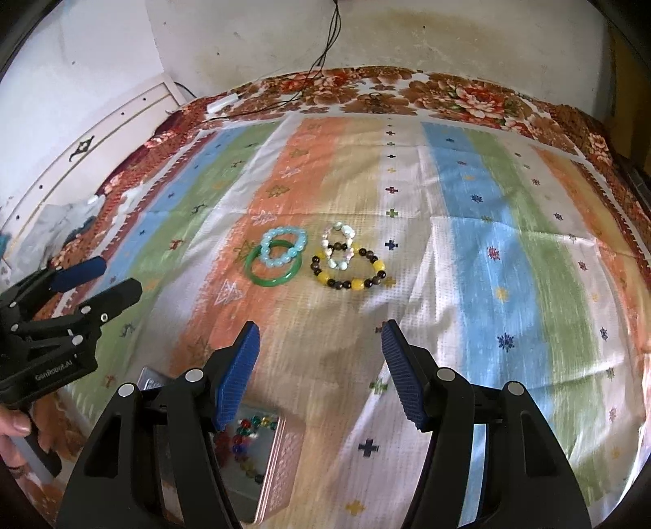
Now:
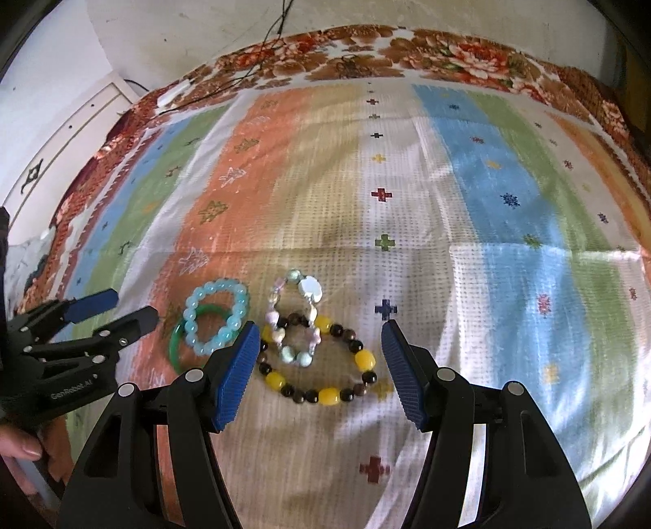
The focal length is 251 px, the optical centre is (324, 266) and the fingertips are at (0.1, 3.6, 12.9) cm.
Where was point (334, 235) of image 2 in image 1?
[362, 208]
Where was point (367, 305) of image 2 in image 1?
[380, 241]
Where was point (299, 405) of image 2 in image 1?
[338, 290]
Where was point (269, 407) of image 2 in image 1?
[318, 294]
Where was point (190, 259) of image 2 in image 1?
[261, 216]
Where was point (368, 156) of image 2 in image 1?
[385, 168]
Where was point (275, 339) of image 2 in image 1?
[326, 253]
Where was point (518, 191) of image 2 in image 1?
[483, 194]
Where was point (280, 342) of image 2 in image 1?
[329, 255]
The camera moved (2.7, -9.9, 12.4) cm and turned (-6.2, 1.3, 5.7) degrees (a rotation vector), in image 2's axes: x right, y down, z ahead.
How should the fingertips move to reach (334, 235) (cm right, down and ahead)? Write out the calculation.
In image 1: (362, 208)
Lens distortion: small
Corrected for the turn = (362, 208) rotated by (6.2, -1.3, -5.7) degrees = (350, 175)
Disparity in y = 175 - 235 = -60 px
Pixels from centre = 175 - 266 = -91 px
Depth = (focal length * move down - pixels from centre * move ahead) / disparity = (251 * (-9.9) - (-91) * 12.4) / (-60) = (-2484.9 - (-1128.4)) / (-60) = -1356.5 / (-60) = 22.6 cm
Right of the camera = (x - centre x) * depth / focal length = (334 - 324) * 22.6 / 251 = 0.9 cm
Down from the camera = (y - centre y) * depth / focal length = (235 - 266) * 22.6 / 251 = -2.8 cm
Offset = (right, down, depth) - fingertips = (0.9, -2.8, 22.6) - (0.1, 3.6, 12.9) = (0.8, -6.4, 9.7) cm
Would the fingertips close on that exact spot? no
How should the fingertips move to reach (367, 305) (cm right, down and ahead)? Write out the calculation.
In image 1: (380, 241)
Lens distortion: small
Corrected for the turn = (380, 241) rotated by (6.2, -1.3, -5.7) degrees = (371, 208)
Disparity in y = 208 - 305 = -97 px
Pixels from centre = 208 - 266 = -58 px
Depth = (focal length * move down - pixels from centre * move ahead) / disparity = (251 * (-9.9) - (-58) * 12.4) / (-97) = (-2484.9 - (-719.2)) / (-97) = -1765.7 / (-97) = 18.2 cm
Right of the camera = (x - centre x) * depth / focal length = (367 - 324) * 18.2 / 251 = 3.1 cm
Down from the camera = (y - centre y) * depth / focal length = (305 - 266) * 18.2 / 251 = 2.8 cm
Offset = (right, down, depth) - fingertips = (3.1, 2.8, 18.2) - (0.1, 3.6, 12.9) = (3.0, -0.8, 5.3) cm
Would the fingertips close on that exact spot? no
